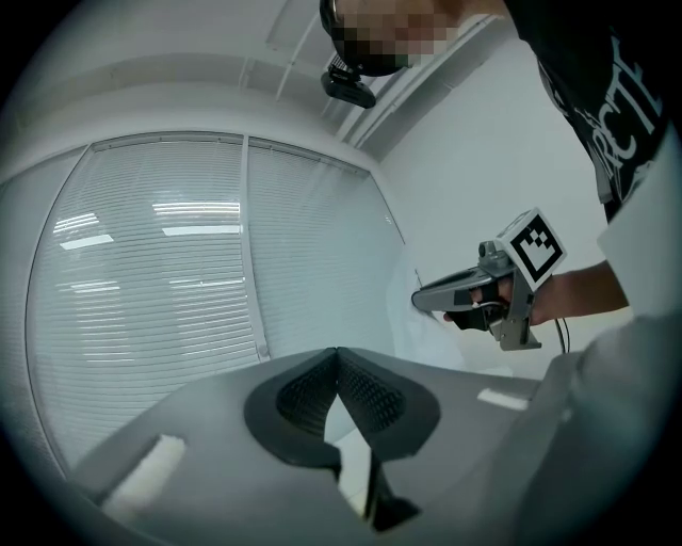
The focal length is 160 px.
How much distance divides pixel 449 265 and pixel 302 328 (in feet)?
3.773

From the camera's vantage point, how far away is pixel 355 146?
1.430 metres

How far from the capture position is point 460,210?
3.448ft

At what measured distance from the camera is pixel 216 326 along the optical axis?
43.7 cm

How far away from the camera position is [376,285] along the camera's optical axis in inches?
35.35

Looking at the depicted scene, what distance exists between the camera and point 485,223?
3.002 ft

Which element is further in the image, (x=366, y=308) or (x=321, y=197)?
(x=321, y=197)

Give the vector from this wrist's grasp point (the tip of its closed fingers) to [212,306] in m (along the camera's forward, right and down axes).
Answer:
(0.339, -0.441, 0.060)

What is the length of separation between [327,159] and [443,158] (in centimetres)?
103.8

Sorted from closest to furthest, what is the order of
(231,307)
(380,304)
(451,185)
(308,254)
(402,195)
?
(231,307) → (308,254) → (380,304) → (451,185) → (402,195)

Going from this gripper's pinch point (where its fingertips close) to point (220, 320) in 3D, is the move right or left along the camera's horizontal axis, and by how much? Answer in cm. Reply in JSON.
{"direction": "left", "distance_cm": 41.2}

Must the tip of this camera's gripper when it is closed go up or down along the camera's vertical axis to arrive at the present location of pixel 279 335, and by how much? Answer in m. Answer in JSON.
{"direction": "down", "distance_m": 0.176}

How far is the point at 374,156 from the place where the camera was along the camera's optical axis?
5.354 ft

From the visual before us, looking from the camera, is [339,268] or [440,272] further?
[440,272]

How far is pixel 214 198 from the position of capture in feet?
1.833

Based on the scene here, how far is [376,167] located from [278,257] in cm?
151.3

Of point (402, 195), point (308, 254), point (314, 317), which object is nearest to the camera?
point (314, 317)

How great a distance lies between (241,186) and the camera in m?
0.641

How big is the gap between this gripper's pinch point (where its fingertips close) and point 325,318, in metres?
0.576

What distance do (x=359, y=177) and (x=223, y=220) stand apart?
1.134 m

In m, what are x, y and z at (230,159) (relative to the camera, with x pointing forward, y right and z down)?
(0.654, -0.594, -0.609)

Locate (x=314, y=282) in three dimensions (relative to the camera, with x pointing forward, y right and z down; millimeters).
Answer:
(700, -118, 41)

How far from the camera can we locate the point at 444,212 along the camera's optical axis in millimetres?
1143

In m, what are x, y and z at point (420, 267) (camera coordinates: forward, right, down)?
(1.264, 0.658, -0.047)

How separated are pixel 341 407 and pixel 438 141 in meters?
2.105

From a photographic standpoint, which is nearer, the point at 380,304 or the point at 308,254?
the point at 308,254

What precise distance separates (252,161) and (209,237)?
1.770ft
